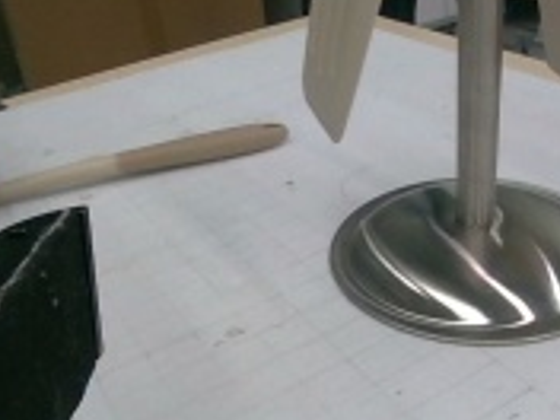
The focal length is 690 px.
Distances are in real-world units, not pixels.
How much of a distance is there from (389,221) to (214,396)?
14.6 centimetres

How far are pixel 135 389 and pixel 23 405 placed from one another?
0.231 metres

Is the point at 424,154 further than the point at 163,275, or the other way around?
the point at 424,154

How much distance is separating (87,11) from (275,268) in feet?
5.732

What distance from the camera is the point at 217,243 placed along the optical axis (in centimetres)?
39.4

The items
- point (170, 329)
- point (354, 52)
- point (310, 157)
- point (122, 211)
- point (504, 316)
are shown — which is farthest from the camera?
point (310, 157)

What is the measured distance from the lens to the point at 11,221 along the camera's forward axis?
17.59 inches

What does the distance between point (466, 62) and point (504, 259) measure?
0.097m

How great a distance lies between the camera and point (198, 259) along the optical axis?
0.381 meters

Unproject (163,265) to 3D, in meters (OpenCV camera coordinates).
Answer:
(-0.064, 0.031, 0.380)

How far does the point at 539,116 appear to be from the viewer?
48.9 centimetres

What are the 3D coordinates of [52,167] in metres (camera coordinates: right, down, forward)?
(-0.167, -0.032, 0.512)

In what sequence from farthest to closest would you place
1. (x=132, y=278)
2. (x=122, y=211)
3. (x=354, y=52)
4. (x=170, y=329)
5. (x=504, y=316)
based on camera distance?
(x=122, y=211) > (x=132, y=278) > (x=170, y=329) > (x=504, y=316) > (x=354, y=52)

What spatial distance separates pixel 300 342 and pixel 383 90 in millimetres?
312

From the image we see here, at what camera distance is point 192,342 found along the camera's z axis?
1.052 feet

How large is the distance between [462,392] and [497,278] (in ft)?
0.227

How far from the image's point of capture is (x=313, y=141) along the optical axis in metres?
0.499

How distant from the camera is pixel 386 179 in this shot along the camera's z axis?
435 mm

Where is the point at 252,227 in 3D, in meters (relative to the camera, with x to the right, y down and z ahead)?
(-0.016, 0.010, 0.403)

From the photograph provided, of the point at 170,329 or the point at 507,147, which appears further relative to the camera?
the point at 507,147

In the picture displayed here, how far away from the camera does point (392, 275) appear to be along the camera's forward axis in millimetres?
339

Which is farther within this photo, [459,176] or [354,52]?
[459,176]

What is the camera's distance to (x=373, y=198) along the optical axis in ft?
1.345
